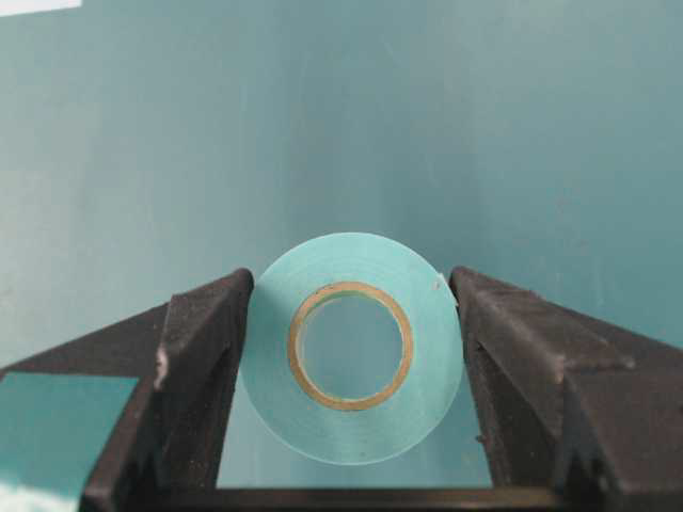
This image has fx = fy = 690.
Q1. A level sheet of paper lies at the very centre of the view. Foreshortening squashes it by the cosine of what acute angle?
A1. 12 degrees.

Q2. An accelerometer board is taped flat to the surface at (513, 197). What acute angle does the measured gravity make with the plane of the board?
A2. 90 degrees.

